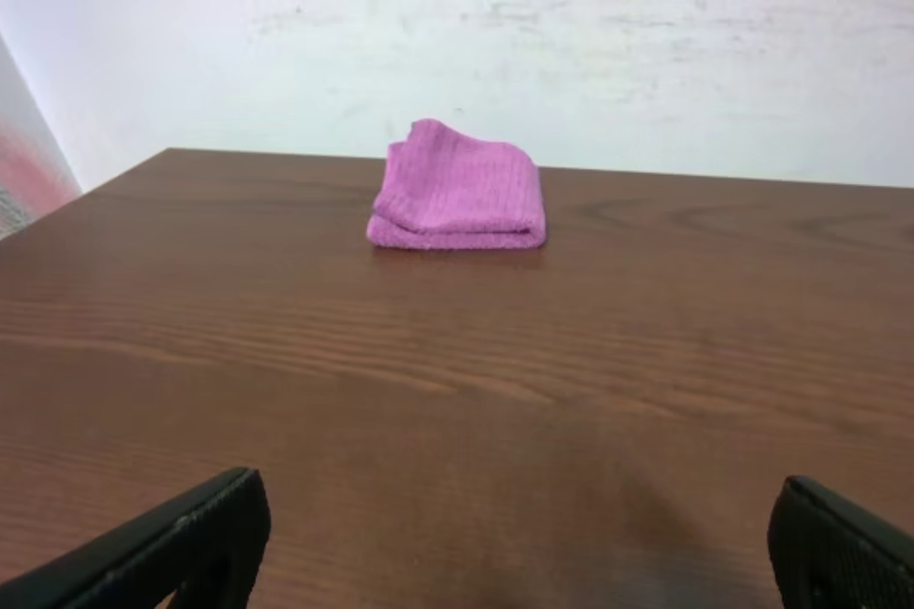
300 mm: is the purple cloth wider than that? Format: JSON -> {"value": false}
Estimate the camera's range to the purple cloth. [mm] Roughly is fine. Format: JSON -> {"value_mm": 486}
